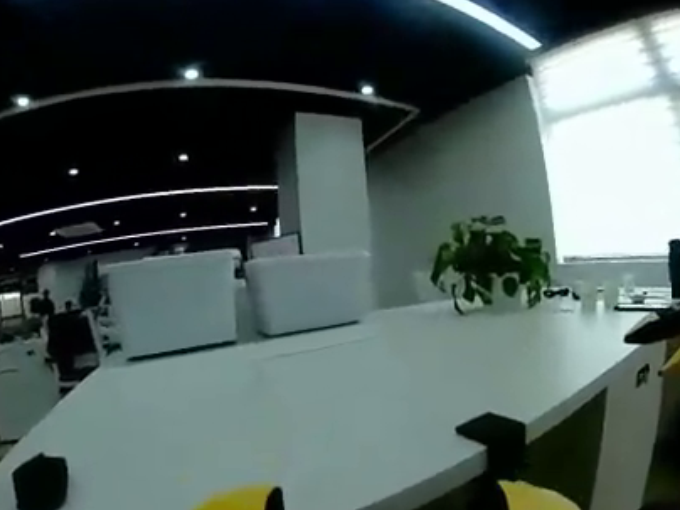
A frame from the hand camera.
### The potted plant at pixel (490,263) is it farther from camera than the long white desk at pixel (342,411)? True or false?
true

### Looking at this photo, is the spot at pixel (387,9) or the spot at pixel (426,340) farther from where the picture was taken?
spot at pixel (387,9)

### What's the depth to the spot at pixel (446,207)? I need it in mm. Digits only.
3922

### Where along the depth axis is the spot at pixel (426,293), counting from the camera? I need it in mm. Digits only.
1853

### What distance is the spot at pixel (281,467) from the camera at? I need it in mm. Digits only.
263

### How far does the spot at pixel (160,354) lie from the point of view of this shot? I need it in mm. Digits only.
953

### what is distance of the spot at pixel (537,170) to the camera
I need it in mm. Digits only.
2810

